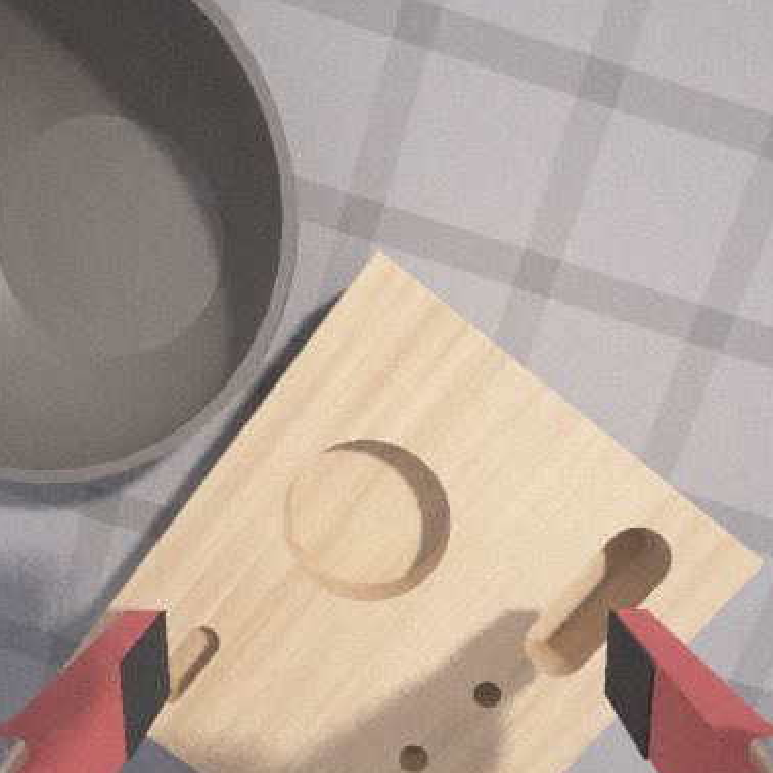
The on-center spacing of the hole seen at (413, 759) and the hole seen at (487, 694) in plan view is 27 millimetres.
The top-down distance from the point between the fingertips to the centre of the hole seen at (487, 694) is 37 millimetres.
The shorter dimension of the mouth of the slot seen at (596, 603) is 17 millimetres.
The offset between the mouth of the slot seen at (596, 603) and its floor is 18 millimetres.
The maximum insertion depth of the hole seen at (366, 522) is 11 millimetres.
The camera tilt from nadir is 6°.
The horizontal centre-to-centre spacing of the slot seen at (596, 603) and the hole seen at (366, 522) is 61 millimetres.
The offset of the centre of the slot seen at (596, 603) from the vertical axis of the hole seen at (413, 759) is 63 millimetres.
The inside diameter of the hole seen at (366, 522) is 41 millimetres.
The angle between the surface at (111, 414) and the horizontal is 55°.
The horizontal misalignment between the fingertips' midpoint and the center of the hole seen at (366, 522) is 19 millimetres.
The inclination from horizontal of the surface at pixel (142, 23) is 59°.
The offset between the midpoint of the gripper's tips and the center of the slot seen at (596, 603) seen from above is 51 millimetres.
